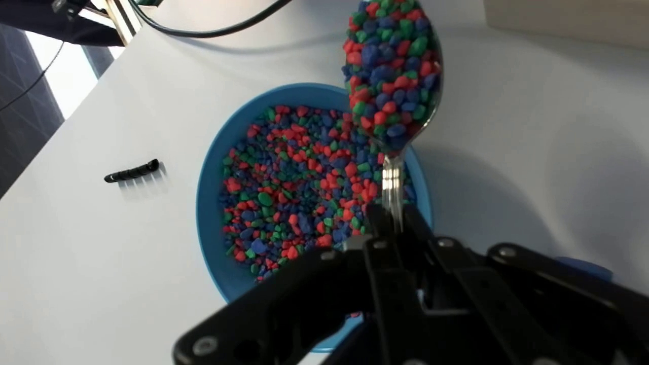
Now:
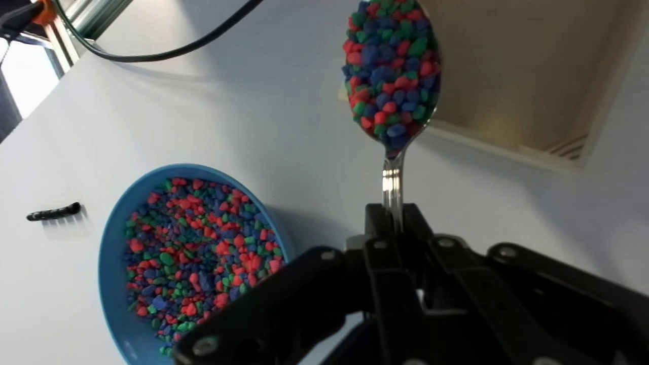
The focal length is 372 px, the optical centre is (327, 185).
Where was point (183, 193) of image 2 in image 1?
[286, 123]
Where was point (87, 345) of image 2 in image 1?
[169, 306]
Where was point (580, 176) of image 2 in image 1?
out of view
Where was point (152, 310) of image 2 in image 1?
[251, 254]
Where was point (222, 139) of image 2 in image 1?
[314, 74]
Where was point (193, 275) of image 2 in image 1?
[293, 216]
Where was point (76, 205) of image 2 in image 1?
[154, 161]
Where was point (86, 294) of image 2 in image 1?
[167, 253]
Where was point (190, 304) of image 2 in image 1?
[291, 247]
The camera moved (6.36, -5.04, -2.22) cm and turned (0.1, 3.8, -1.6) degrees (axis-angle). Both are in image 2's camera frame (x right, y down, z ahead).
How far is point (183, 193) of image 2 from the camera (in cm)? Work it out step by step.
Match in image 1: (286, 123)
Lens distortion: small
Without the rotation = (286, 123) rotated by (-0.1, -3.8, 1.6) degrees = (263, 122)
Parallax in x = 263 - 183 = 80 px
Pixels from centre = 263 - 327 = -64 px
Depth = (focal length * move right - pixels from centre * move ahead) / parallax = (372 * 6.36 - (-64) * (-2.22)) / 80 = (2365.92 - 142.08) / 80 = 2223.84 / 80 = 27.8 cm
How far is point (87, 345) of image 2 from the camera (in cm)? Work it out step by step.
Match in image 1: (169, 306)
Lens distortion: small
Without the rotation = (169, 306) rotated by (-0.1, -3.8, 1.6) degrees = (135, 306)
Parallax in x = 135 - 87 = 48 px
Pixels from centre = 135 - 327 = -192 px
Depth = (focal length * move right - pixels from centre * move ahead) / parallax = (372 * 6.36 - (-192) * (-2.22)) / 48 = (2365.92 - 426.24) / 48 = 1939.68 / 48 = 40.4 cm
